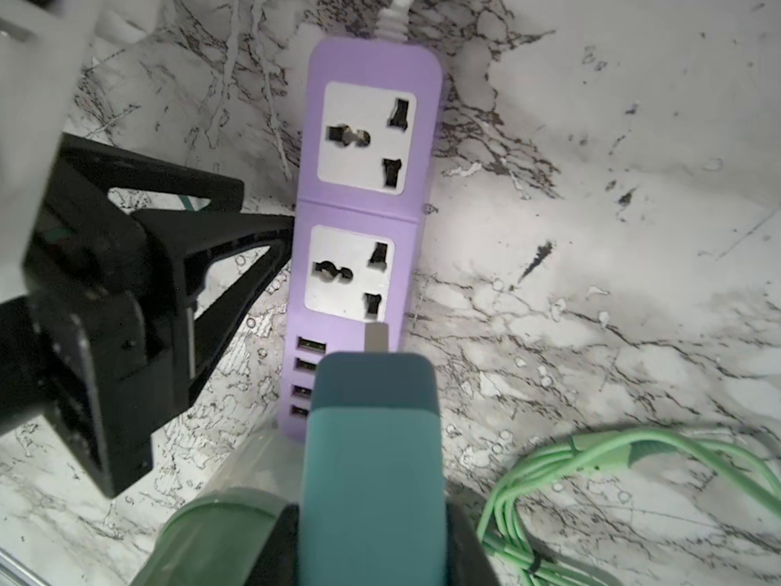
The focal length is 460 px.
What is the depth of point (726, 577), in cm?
21.2
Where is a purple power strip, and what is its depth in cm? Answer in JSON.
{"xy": [375, 81], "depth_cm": 15.7}
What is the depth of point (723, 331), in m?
0.186
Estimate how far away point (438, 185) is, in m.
0.196
